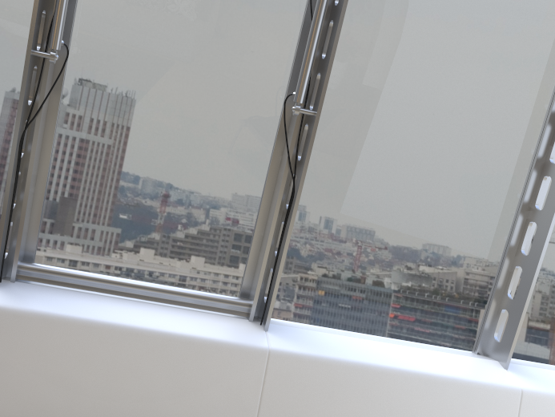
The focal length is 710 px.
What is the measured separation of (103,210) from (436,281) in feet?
6.97

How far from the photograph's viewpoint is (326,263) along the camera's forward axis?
444 centimetres

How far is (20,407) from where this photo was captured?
3.71 metres

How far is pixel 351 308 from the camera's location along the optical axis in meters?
4.54

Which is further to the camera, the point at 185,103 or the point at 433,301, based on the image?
the point at 433,301

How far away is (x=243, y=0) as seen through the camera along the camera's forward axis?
3956 millimetres

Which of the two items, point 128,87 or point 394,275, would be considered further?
point 394,275

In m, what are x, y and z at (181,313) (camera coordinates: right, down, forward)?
(-0.55, 0.61, 4.11)

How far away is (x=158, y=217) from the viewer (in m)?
4.23

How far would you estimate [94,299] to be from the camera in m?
4.03

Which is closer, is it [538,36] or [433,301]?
[538,36]

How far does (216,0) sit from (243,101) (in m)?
0.58

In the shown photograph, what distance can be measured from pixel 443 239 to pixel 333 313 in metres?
0.84

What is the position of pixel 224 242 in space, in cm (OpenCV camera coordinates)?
(-32, 21, 432)

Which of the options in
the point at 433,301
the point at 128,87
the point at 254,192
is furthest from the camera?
the point at 433,301

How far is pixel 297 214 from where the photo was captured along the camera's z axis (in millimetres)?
4330

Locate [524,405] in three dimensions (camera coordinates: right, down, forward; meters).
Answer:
(1.46, 1.16, 4.23)

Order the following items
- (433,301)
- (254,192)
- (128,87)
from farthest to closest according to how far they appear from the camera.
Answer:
1. (433,301)
2. (254,192)
3. (128,87)

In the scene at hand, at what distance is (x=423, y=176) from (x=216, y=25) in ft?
5.06

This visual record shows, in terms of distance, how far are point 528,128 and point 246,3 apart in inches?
74.4

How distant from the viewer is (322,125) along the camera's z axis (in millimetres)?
4205

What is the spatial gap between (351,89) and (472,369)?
1.83 m

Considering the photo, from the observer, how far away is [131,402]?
12.5ft
